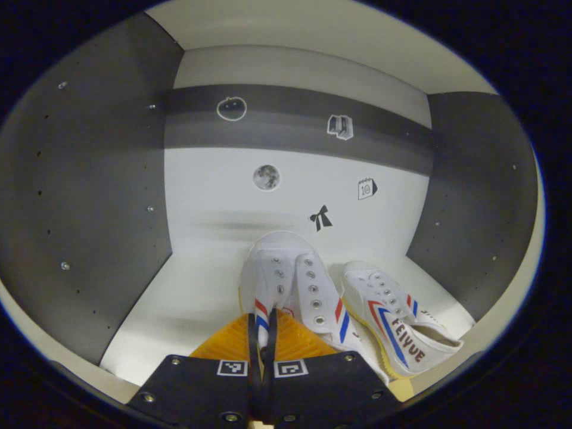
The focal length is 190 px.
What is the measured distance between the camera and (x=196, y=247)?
1.055ft

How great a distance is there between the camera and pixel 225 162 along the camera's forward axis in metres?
0.277

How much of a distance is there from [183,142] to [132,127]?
103 mm

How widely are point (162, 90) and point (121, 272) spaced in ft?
0.992

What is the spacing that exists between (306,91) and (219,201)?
256 millimetres

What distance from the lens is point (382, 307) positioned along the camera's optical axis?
0.172 m

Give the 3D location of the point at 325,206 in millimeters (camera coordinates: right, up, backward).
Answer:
(69, 16, -329)

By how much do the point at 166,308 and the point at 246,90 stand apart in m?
0.387

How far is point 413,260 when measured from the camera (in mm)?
370

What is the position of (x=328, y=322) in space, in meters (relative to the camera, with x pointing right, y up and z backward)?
(0.034, -0.090, -0.118)

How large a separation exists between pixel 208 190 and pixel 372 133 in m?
0.308

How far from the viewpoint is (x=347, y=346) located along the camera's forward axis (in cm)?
9.6

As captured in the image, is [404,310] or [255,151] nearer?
[404,310]

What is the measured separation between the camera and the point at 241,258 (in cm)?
34.0

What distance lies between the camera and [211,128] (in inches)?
9.96

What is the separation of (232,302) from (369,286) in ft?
0.617

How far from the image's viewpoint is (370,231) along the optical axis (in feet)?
1.193

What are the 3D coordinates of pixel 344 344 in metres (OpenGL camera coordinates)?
(0.044, -0.100, -0.098)

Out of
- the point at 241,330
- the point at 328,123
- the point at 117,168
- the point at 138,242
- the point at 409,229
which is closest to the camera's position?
the point at 241,330

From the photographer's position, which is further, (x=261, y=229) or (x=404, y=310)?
(x=261, y=229)

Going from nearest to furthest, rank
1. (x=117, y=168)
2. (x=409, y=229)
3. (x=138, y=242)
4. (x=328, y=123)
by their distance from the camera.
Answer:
(x=117, y=168)
(x=138, y=242)
(x=328, y=123)
(x=409, y=229)

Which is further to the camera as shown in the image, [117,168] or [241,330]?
[117,168]

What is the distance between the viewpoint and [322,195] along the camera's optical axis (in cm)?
32.1
